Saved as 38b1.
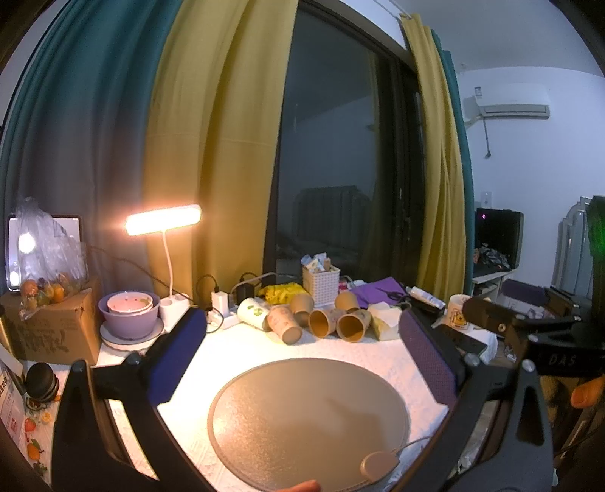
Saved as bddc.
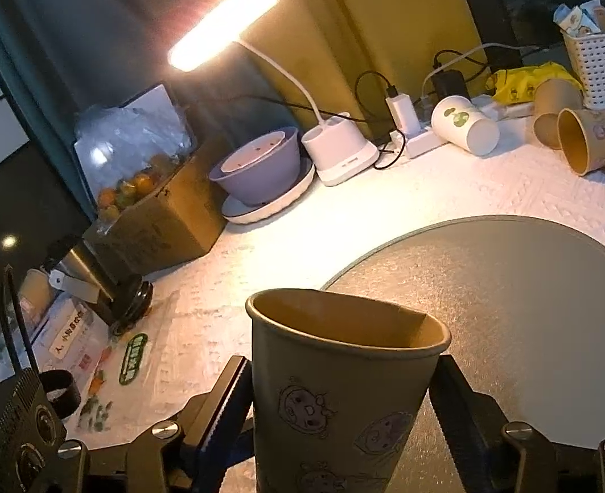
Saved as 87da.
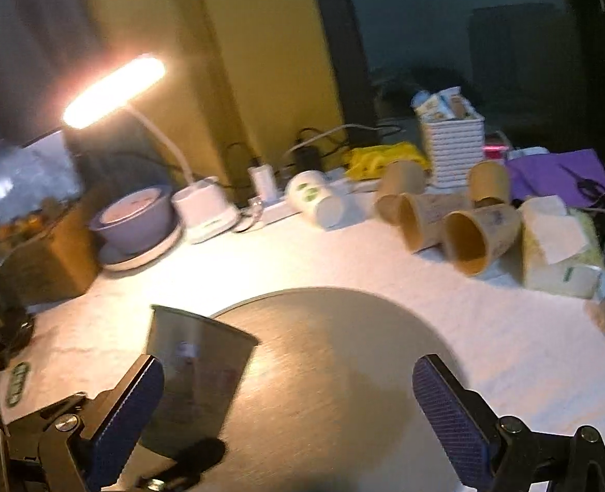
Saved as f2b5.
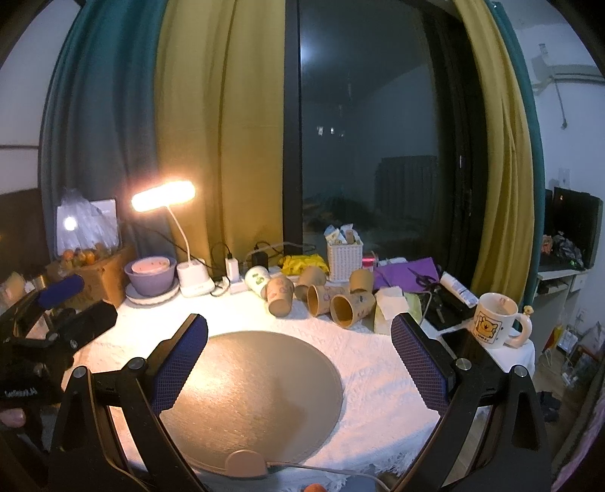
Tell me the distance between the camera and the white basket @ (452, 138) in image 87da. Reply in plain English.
The distance between the lens and the white basket @ (452, 138) in image 87da is 46.1 cm.
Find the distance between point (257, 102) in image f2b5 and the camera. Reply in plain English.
Measured from the camera, point (257, 102) in image f2b5 is 51.1 cm away.
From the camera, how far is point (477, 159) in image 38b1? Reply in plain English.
The estimated depth of point (477, 159) in image 38b1 from the camera is 133.6 cm.
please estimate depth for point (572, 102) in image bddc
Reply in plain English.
The distance from the camera to point (572, 102) in image bddc is 31.5 cm.
